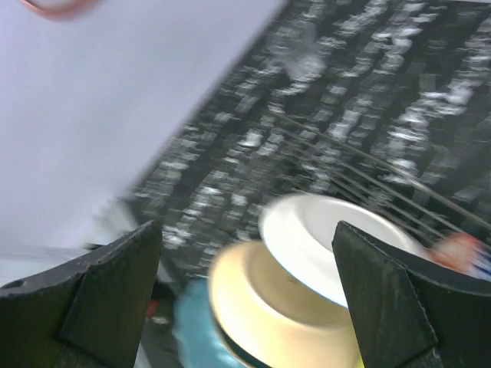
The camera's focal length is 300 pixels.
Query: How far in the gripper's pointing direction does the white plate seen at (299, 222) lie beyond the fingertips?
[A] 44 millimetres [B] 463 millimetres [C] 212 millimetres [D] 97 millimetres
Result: [D] 97 millimetres
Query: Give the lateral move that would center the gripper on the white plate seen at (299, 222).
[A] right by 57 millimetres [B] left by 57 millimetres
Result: [A] right by 57 millimetres
